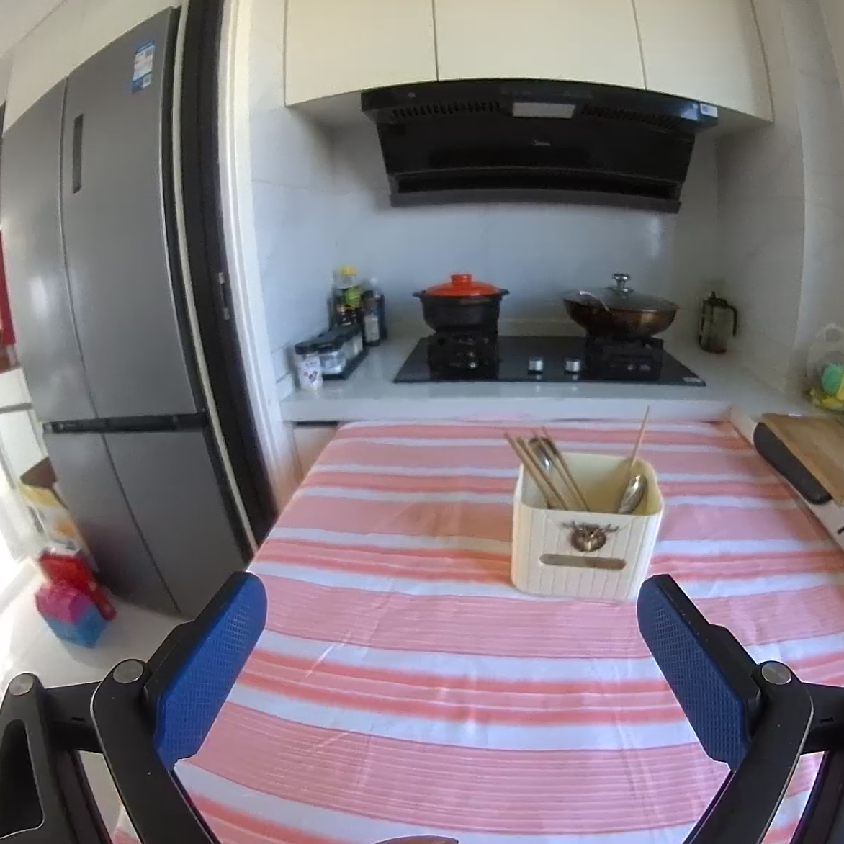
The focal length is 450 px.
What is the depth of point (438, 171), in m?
1.073
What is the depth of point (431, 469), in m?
0.755
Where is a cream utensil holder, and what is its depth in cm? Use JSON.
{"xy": [567, 553], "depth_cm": 45.7}
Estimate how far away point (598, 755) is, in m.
0.305
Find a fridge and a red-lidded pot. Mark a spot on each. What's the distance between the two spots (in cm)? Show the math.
Fridge: pixel (102, 310), depth ≈ 81.7 cm
Red-lidded pot: pixel (462, 303), depth ≈ 104.8 cm
Gap in the image plane ≈ 89.4 cm
Depth gap = 104.8 - 81.7 = 23.1 cm
Total distance = sqrt(gap in the image plane^2 + depth gap^2) = sqrt(89.4^2 + 23.1^2) = 92.3 cm
